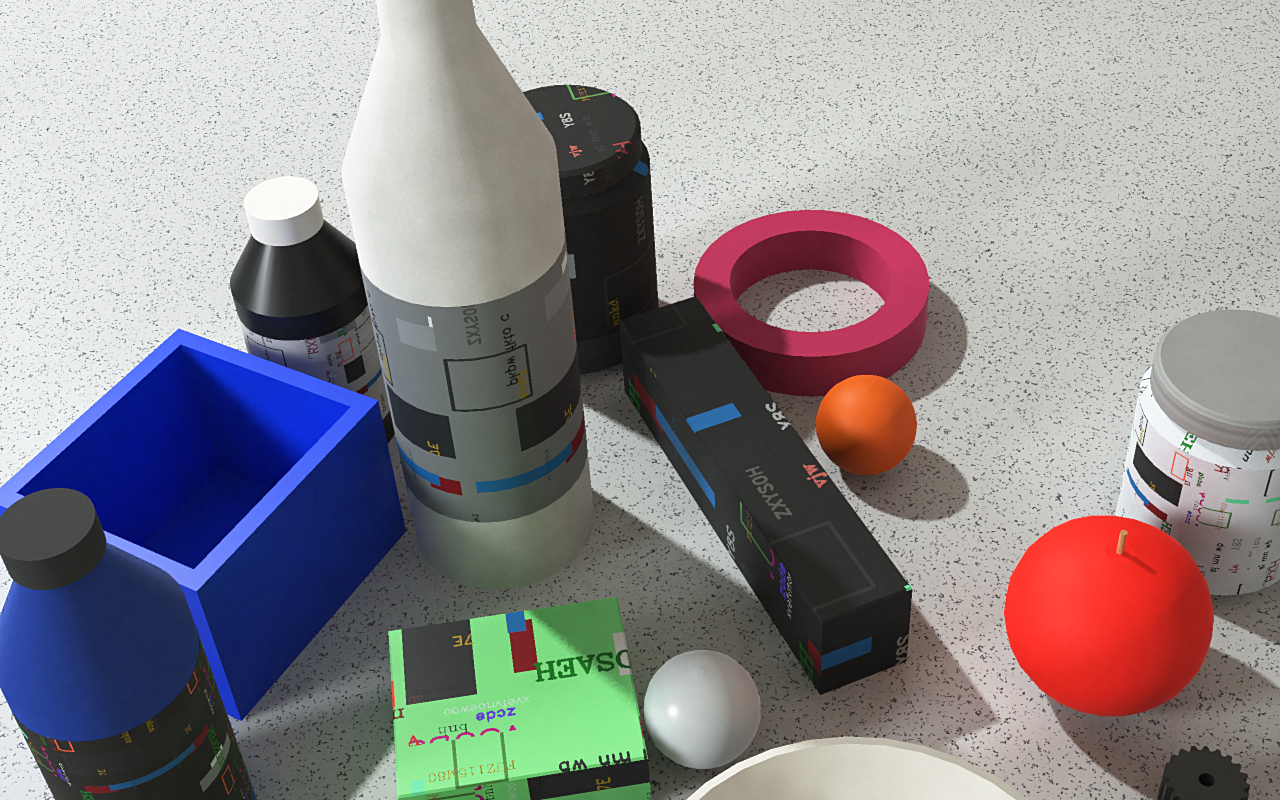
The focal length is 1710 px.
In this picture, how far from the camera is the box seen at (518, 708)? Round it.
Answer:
The camera is 62 centimeters from the box seen at (518, 708).
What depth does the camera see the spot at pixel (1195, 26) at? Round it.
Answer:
I'd say 99 centimeters.
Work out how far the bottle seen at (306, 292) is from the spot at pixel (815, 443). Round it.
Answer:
Just about 23 centimeters.
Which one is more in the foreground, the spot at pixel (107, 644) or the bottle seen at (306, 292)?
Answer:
The closer one is the spot at pixel (107, 644).
